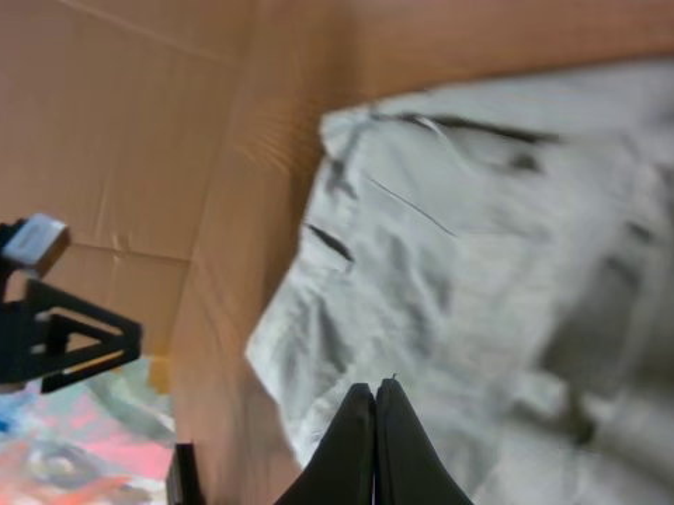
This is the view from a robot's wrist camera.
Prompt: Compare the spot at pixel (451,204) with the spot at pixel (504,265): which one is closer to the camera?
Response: the spot at pixel (504,265)

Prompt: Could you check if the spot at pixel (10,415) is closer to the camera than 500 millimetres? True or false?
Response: false

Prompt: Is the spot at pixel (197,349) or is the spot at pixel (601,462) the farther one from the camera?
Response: the spot at pixel (197,349)

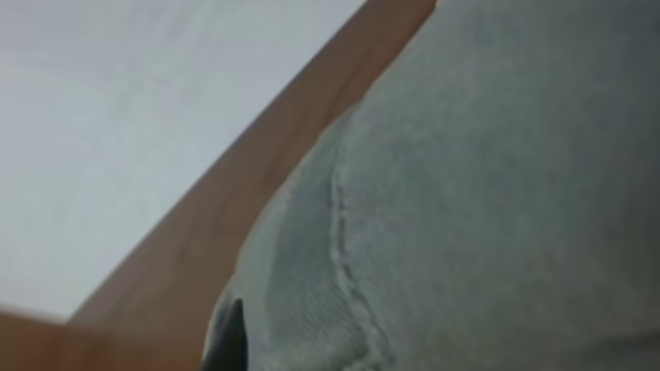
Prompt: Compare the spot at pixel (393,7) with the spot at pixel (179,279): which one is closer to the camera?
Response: the spot at pixel (393,7)

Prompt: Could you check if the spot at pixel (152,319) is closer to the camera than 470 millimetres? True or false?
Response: false

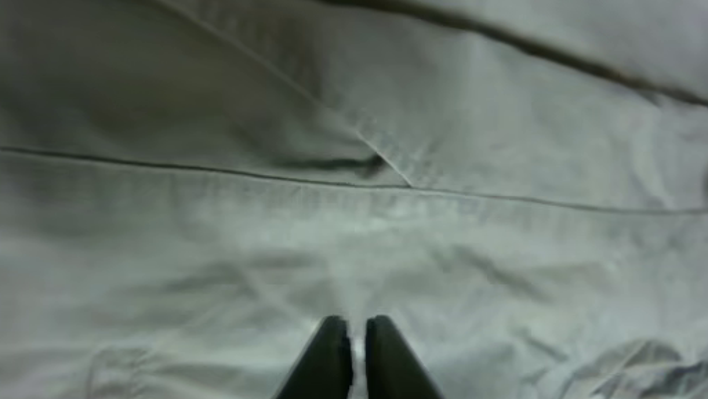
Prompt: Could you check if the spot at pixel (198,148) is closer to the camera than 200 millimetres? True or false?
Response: true

